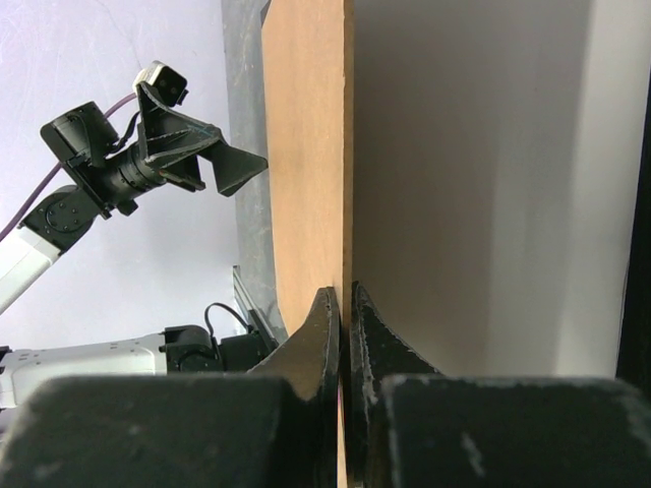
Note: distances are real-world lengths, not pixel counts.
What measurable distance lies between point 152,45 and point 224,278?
473mm

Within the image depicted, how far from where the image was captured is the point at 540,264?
0.539 ft

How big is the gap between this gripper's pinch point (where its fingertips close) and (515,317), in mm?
80

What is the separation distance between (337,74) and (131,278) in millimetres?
889

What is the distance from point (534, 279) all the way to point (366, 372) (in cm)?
11.8

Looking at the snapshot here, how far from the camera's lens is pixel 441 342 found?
23.5cm

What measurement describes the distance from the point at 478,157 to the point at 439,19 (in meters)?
0.072

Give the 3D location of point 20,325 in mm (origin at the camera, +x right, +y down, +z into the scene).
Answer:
(-571, 154, 856)

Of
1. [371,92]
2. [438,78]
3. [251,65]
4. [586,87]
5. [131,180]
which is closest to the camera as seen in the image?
[586,87]

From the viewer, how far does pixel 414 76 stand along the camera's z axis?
9.12 inches

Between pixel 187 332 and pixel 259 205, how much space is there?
217mm

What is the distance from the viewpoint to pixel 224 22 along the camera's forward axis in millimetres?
767

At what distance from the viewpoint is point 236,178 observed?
0.547m

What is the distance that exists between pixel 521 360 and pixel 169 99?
0.520m

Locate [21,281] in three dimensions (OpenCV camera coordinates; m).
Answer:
(-0.357, 0.044, 0.537)

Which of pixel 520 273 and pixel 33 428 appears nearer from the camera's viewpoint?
pixel 33 428

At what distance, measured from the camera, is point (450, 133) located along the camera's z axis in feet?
0.683

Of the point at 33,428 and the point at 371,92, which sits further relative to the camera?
the point at 371,92

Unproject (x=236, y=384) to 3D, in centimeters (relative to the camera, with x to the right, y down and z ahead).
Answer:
(-0.7, 1.1, 3.4)

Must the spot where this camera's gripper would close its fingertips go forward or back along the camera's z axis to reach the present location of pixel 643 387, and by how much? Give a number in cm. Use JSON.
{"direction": "back", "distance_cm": 3.0}

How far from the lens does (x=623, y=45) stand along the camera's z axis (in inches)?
4.93

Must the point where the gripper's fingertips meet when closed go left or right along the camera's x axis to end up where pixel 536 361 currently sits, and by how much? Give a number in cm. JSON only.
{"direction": "right", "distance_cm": 7.7}

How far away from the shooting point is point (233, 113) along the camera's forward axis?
2.513 ft

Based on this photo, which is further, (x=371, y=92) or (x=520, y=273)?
(x=371, y=92)

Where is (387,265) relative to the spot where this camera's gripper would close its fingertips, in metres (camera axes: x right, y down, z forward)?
(0.033, -0.003, 0.135)

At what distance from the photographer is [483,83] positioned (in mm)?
183

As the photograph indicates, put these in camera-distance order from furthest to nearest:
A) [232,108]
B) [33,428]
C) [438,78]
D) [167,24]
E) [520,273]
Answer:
[167,24], [232,108], [438,78], [520,273], [33,428]
